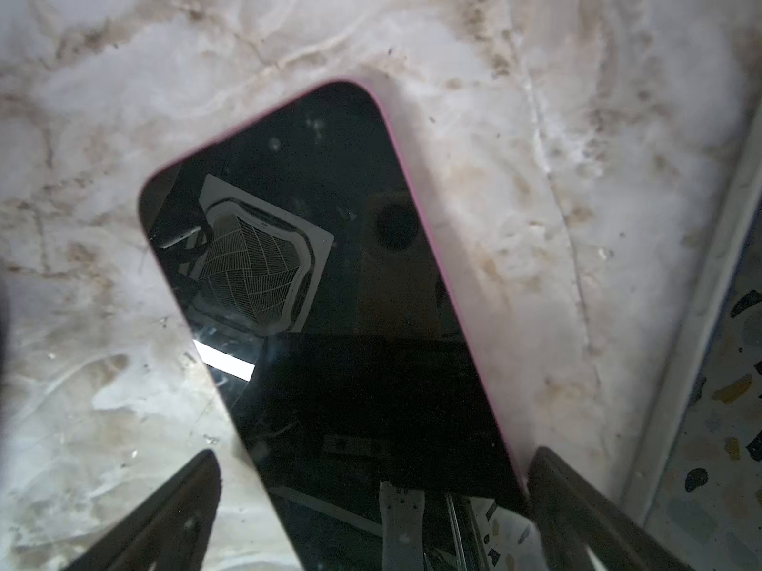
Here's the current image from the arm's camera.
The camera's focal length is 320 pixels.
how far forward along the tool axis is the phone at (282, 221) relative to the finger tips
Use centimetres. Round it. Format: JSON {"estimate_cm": 2}
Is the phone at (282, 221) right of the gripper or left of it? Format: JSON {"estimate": "left"}
